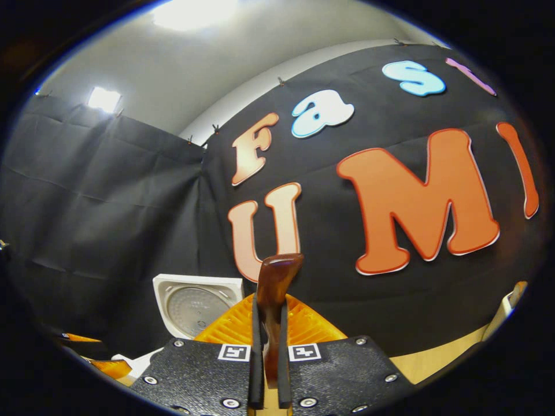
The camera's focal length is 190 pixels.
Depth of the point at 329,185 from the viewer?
17.2 inches.
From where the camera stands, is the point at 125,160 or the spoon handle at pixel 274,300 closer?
The spoon handle at pixel 274,300.
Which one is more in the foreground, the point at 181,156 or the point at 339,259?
The point at 339,259.
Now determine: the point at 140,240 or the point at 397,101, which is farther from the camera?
The point at 140,240.
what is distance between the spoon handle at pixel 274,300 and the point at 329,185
14.8 inches.
